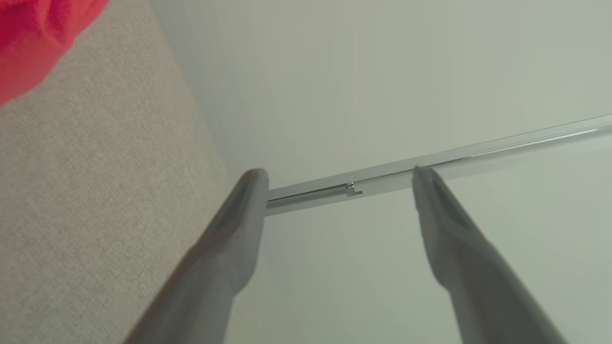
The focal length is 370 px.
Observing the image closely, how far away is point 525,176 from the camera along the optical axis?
2.187 feet

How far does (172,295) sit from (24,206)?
14.1cm

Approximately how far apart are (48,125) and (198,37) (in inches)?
16.99

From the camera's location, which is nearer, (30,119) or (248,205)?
(248,205)

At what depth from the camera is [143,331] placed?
0.07 meters

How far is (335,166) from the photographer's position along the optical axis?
2.283 ft

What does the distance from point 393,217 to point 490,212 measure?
0.20 m

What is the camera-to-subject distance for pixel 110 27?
256mm

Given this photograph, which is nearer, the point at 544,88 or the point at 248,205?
the point at 248,205

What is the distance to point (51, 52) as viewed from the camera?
0.426ft

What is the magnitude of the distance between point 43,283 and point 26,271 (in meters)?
0.01

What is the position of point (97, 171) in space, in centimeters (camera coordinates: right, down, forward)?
(-11.9, -0.1, 22.2)

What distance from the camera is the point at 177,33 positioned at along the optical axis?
1.905 feet

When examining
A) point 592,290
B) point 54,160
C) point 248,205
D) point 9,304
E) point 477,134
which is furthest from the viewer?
point 592,290

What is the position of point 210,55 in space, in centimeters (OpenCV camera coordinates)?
(-15.6, -18.9, 59.4)

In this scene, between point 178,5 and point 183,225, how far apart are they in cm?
40.0

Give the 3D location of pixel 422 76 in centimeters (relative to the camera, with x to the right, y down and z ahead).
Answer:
(19.2, -15.6, 57.8)

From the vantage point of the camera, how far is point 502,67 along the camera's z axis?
0.56m

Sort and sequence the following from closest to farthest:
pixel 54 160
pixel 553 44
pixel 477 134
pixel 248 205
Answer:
1. pixel 248 205
2. pixel 54 160
3. pixel 553 44
4. pixel 477 134

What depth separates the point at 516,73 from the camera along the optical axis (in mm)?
558

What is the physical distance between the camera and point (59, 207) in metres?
0.19

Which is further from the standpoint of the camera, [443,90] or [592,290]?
[592,290]
